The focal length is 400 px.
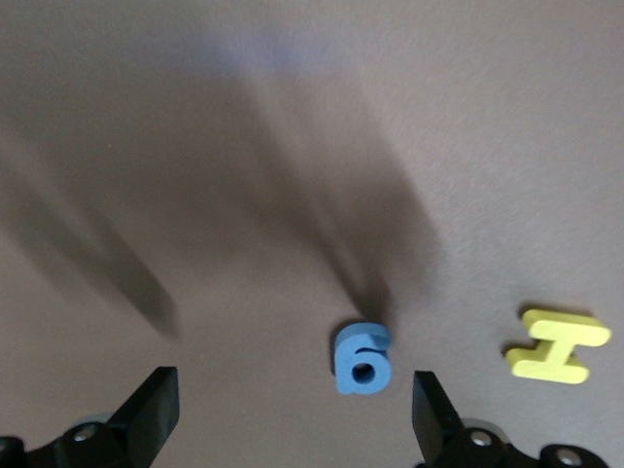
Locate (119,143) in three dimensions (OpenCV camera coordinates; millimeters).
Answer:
(-68, -32, 143)

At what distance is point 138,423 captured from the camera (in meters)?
0.12

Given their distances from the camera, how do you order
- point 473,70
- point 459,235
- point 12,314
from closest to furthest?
1. point 473,70
2. point 459,235
3. point 12,314

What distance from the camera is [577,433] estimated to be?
186mm

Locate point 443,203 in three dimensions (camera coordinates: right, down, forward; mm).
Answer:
(48, -11, 145)

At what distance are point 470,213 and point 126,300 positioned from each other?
144 mm

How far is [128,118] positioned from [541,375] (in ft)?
0.62

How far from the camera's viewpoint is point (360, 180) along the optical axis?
0.14 metres

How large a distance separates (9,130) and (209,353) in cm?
11.4

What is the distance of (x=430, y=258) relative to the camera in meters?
0.15

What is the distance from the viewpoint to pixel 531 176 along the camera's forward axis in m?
0.14

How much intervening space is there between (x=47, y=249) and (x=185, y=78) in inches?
3.58

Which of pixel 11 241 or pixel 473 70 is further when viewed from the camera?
pixel 11 241

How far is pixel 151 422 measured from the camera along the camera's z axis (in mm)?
128

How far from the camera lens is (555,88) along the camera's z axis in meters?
0.13

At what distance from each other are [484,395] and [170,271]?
0.15 m

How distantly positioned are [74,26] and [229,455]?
0.20 metres

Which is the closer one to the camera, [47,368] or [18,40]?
[18,40]

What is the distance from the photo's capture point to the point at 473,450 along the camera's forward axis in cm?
9.8

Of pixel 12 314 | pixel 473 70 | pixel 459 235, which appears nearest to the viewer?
pixel 473 70

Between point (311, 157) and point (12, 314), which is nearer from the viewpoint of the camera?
point (311, 157)

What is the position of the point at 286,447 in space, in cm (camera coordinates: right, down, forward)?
(-1.3, 10.8, 20.0)

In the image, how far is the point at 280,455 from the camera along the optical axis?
20.2 centimetres
